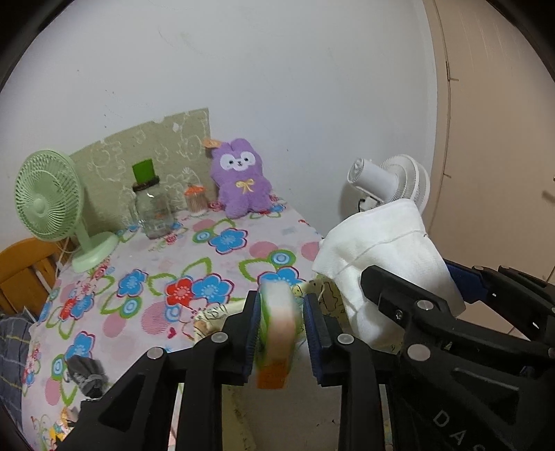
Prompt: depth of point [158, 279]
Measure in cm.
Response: 34.3cm

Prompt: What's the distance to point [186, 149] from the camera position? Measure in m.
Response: 0.512m

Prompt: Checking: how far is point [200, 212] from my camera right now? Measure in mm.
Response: 543mm

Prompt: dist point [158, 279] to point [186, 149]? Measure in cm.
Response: 36.8cm

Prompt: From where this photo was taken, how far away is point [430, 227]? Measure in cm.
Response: 98.1cm

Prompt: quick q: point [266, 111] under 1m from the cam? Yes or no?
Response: yes

